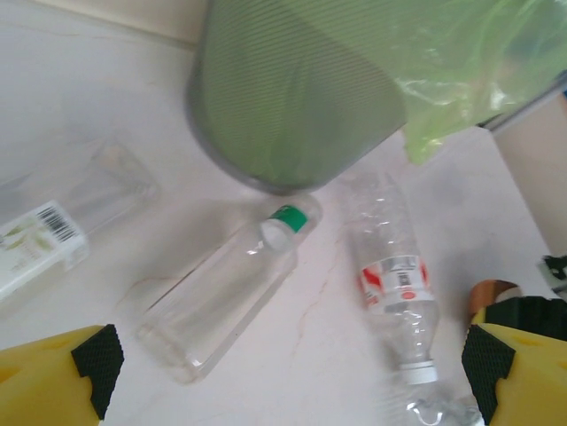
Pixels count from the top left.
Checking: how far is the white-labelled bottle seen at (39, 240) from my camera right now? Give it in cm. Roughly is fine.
23 centimetres
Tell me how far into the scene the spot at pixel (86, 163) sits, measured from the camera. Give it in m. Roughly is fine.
0.31 metres
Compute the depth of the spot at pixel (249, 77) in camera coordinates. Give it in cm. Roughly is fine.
30 centimetres
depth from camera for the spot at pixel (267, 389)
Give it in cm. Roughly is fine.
30 centimetres
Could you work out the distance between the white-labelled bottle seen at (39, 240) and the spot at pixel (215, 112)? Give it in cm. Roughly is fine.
20 centimetres
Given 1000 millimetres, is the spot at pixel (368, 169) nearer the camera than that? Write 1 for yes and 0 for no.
1
